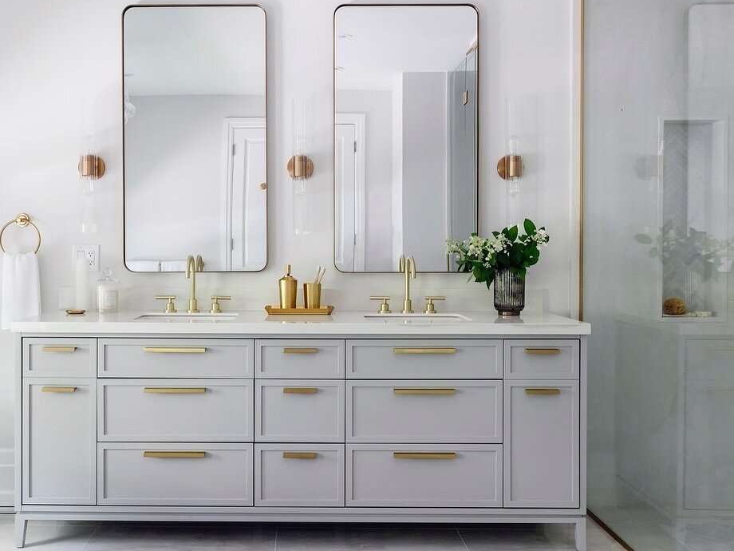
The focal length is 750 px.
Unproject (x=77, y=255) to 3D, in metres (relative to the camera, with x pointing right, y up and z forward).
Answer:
(-1.29, 0.09, 3.23)

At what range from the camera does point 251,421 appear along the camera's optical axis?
2.84 metres

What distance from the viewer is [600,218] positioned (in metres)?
3.25

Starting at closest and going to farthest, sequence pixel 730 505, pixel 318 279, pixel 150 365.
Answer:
pixel 730 505 → pixel 150 365 → pixel 318 279

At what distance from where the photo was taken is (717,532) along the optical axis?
240 centimetres

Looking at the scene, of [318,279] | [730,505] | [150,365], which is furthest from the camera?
[318,279]

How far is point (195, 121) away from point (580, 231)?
5.95 feet

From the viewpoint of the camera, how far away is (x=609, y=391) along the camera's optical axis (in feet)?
10.2

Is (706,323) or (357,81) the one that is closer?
(706,323)

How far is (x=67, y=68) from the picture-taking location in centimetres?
328

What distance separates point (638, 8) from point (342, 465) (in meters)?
2.05

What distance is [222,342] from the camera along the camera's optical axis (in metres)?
2.82

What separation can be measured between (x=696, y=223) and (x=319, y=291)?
4.86 ft

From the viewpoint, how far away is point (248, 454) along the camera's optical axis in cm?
284

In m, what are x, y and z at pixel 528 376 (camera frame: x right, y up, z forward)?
(0.61, -0.38, 2.91)

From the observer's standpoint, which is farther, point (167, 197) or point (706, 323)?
point (167, 197)

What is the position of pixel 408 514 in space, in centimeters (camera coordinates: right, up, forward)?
(15, -91, 290)

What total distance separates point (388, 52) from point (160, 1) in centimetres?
107

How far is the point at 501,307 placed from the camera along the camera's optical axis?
3.21 m

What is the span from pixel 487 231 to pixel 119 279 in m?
1.70

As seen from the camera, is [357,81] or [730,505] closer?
[730,505]

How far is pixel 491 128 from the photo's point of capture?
11.3 feet

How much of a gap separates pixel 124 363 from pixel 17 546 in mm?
833
